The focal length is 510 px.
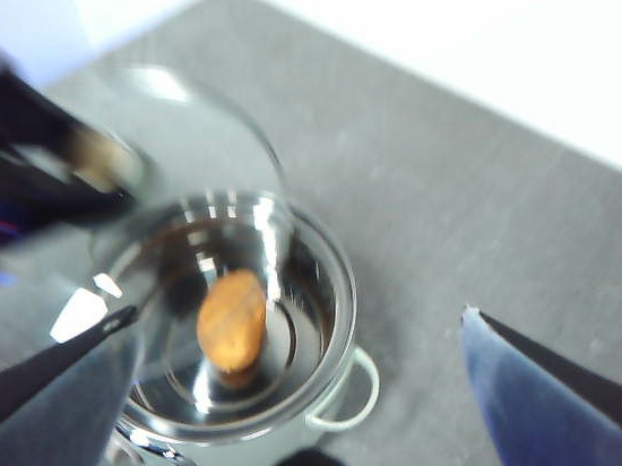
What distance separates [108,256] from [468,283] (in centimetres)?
40.2

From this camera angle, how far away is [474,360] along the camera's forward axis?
0.404 ft

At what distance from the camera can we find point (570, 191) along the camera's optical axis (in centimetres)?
69.2

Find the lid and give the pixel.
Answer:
(197, 154)

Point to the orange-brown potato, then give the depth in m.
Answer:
(233, 319), 0.465 m

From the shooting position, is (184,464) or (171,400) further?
(171,400)

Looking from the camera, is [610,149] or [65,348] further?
[610,149]

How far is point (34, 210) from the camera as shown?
11.10 inches

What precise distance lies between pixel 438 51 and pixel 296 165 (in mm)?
300

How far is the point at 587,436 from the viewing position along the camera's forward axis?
8.6 cm

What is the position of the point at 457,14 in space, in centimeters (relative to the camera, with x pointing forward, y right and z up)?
(73.6, 21.1, 31.7)

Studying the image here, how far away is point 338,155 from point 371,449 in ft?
1.30

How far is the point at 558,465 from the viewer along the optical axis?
0.09 m

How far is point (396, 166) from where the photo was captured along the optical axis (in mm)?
719

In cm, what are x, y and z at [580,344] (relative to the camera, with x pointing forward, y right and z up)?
(56.6, 29.3, -12.1)

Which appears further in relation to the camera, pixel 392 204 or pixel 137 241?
pixel 392 204

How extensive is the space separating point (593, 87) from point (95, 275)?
0.65m

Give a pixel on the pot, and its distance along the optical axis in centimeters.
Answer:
(327, 404), 40.8 centimeters

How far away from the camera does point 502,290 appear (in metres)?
0.60

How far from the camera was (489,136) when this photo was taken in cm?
75.4
